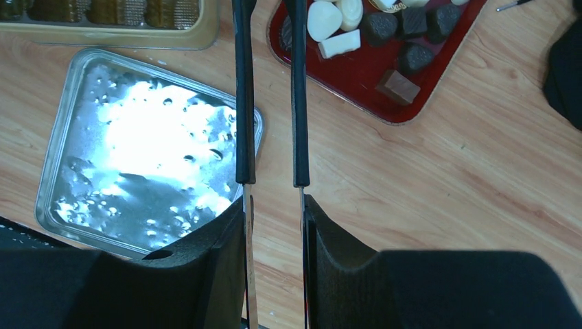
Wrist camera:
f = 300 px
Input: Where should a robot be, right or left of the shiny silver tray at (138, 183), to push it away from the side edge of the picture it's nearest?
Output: left
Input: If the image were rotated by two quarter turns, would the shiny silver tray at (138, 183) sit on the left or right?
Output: right
